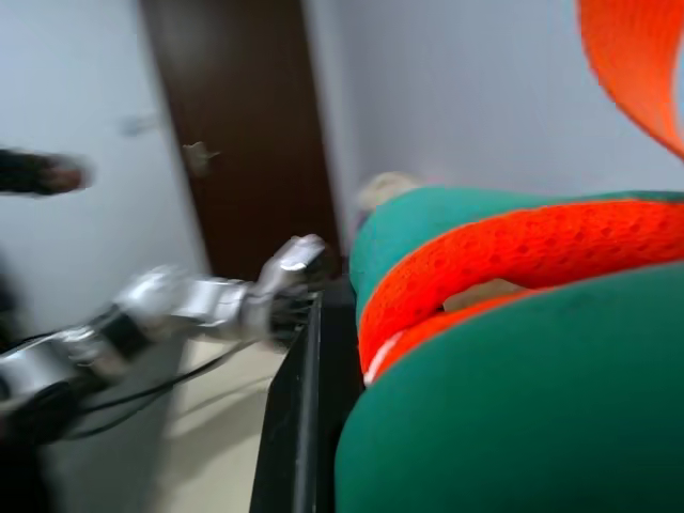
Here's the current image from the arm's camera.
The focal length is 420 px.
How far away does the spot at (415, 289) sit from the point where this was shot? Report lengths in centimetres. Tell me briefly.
The spot at (415, 289) is at a depth of 6.5 centimetres.
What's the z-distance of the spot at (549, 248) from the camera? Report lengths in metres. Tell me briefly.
In camera coordinates, the spot at (549, 248) has a depth of 0.064 metres.
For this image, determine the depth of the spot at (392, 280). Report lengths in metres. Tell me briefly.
In camera coordinates, the spot at (392, 280) has a depth of 0.066 metres.
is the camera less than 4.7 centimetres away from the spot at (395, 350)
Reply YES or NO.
NO
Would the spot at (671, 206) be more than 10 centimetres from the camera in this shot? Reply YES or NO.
NO
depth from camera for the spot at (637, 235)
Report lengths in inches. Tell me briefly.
The camera sees the spot at (637, 235) at a depth of 2.5 inches.
